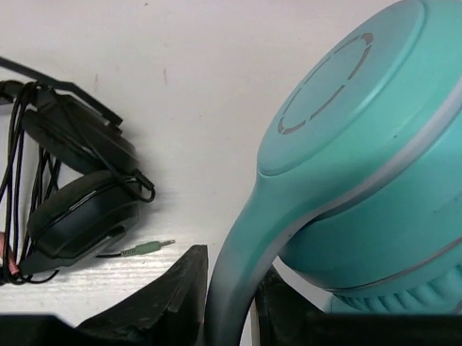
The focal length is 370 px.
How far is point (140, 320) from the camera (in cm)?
7.7
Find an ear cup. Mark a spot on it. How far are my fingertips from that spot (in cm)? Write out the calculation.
Where the fingertips would meet: pixel (227, 258), depth ≈ 14.9 cm
Ear cup: pixel (57, 204), depth ≈ 25.6 cm
Ahead = object depth - fingertip depth = 25.6 - 14.9 = 10.7 cm
Right of the fingertips ≈ -12.3 cm
Down from the fingertips ≈ -2.5 cm
Total distance = √(ahead² + right² + down²) = √(10.7² + (-12.3)² + (-2.5)²) = 16.5 cm
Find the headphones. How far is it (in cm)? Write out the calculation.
Pixel: (76, 220)
Opposite edges: (48, 76), (48, 271)
Size in the image = 271 - 76 = 195 px
True size ≈ 14.7 cm
Distance from the camera = focal length · true size / size in the image = 370 · 14.7 / 195 = 27.9 cm
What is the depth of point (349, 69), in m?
0.09
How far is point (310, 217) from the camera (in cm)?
8.6
